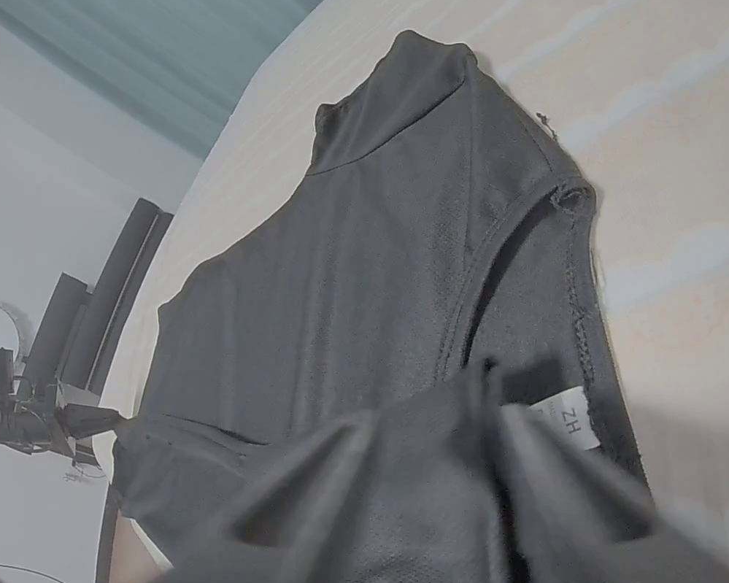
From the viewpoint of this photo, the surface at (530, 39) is eighteen centimetres away.
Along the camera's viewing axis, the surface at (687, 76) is ten centimetres out.
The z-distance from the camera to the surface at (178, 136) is two hundred thirty-nine centimetres.
